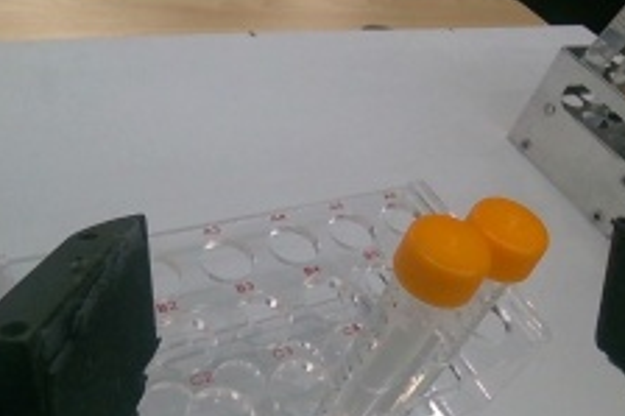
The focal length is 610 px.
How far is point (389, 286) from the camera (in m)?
0.147
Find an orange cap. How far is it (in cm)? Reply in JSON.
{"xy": [439, 258], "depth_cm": 13.4}
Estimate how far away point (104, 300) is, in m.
0.075
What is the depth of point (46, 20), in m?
0.407
